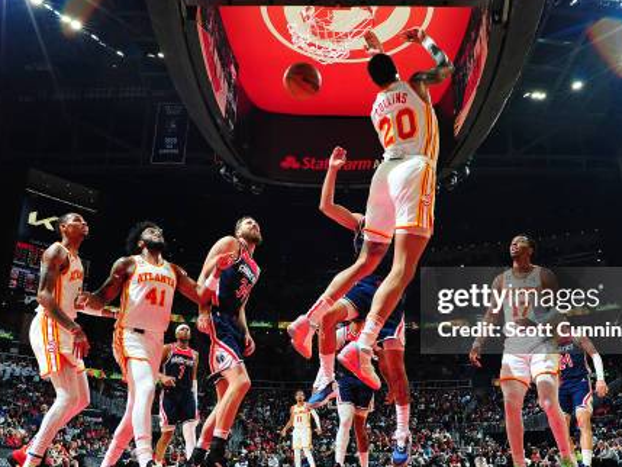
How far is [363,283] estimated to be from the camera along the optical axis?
21.0ft

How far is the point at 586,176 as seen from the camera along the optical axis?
78.8 ft

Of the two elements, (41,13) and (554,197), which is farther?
(554,197)

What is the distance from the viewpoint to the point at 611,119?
73.0 feet

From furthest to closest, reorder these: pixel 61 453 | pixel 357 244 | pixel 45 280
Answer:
pixel 61 453 > pixel 357 244 > pixel 45 280

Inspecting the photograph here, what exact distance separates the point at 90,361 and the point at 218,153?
996 inches

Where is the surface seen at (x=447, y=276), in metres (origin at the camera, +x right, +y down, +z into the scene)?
(6.21, 1.94, 31.02)

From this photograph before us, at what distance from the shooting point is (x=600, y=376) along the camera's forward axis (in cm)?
670

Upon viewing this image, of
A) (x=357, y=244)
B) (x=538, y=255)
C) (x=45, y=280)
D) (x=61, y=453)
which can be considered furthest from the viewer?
(x=538, y=255)

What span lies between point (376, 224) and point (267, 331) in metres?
29.5

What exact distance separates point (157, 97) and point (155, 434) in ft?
39.4

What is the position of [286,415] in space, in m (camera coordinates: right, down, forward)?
(-0.97, 7.25, 27.67)

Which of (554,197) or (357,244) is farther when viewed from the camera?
(554,197)

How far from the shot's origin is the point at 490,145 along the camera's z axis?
22.5 meters

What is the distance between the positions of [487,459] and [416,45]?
17.8 meters

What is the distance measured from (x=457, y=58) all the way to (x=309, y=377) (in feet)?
88.5

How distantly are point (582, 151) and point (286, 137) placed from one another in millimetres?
19722

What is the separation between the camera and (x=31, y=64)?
20.1 meters

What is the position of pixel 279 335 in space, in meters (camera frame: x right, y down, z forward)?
(-1.50, 4.86, 32.92)

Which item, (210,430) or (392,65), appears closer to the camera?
(392,65)

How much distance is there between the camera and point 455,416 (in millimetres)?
26129

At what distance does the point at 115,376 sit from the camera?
29.2 m

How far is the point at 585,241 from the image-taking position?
27516mm
